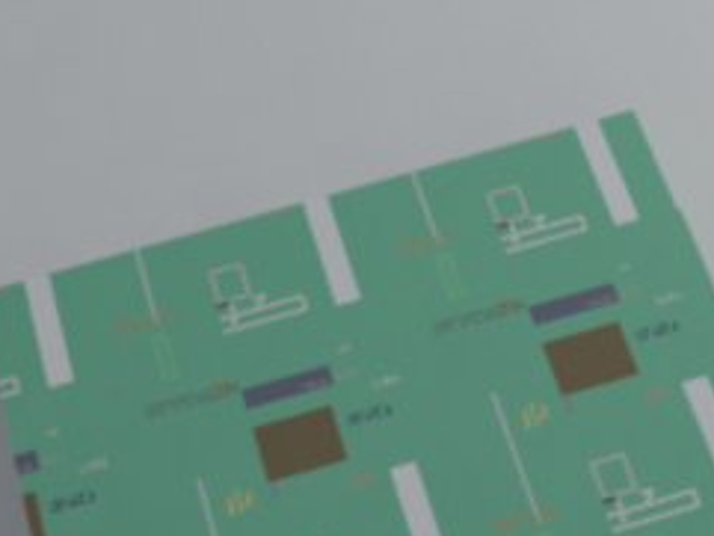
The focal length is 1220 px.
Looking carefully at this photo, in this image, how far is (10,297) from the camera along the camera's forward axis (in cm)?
23.1

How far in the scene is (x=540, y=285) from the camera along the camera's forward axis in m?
0.234

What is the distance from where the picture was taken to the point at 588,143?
0.805 ft

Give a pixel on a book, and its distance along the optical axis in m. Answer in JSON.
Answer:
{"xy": [445, 522], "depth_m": 0.216}

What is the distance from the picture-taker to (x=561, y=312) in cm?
23.2

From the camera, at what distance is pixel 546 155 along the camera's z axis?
24.4 centimetres

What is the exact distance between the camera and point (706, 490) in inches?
8.62
